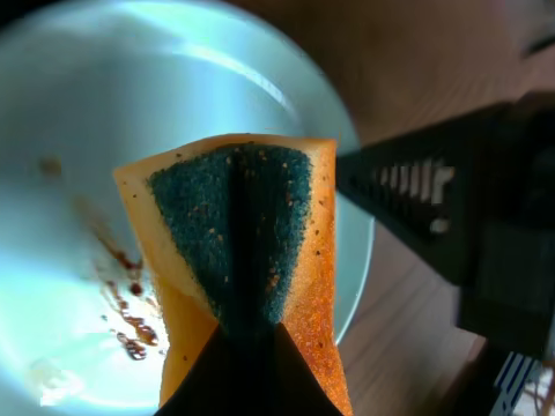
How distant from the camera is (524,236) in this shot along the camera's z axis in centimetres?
11.8

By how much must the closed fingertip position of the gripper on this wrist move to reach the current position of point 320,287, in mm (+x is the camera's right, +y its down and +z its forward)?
(19, -14, 0)

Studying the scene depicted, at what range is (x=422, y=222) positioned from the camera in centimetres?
15.6

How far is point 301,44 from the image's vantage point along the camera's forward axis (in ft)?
0.72

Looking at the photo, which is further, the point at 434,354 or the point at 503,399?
the point at 503,399

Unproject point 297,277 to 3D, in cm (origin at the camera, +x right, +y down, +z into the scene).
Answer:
(0.4, 1.6, 8.6)

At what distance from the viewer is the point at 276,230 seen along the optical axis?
0.271 ft

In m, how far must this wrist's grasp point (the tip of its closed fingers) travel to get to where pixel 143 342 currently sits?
0.09

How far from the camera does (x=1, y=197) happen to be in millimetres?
128

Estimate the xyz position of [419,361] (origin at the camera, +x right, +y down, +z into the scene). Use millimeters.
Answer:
(115, 125, 313)

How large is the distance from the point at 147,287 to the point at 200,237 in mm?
94

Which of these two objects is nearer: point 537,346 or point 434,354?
point 537,346

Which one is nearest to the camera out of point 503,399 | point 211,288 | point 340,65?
point 211,288

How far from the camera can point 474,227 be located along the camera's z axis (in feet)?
0.44

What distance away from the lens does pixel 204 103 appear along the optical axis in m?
0.17

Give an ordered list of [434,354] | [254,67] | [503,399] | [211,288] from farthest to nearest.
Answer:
[503,399]
[434,354]
[254,67]
[211,288]

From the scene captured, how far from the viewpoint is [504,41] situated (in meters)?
0.39

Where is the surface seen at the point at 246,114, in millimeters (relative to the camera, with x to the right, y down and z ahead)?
(-15, -45, 182)

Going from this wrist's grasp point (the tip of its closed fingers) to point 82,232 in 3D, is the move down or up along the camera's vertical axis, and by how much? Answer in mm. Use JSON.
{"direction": "up", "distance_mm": 24}

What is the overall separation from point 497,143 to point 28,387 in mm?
188

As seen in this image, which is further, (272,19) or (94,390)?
(272,19)

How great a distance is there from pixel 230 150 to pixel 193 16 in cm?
9.3

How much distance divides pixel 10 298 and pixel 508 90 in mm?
453

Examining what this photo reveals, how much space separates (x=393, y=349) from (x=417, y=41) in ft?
0.77

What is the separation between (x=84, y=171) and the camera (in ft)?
0.47

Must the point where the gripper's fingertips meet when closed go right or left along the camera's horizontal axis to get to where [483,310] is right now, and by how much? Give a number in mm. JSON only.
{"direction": "right", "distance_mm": 76}

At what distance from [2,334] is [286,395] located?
0.13 meters
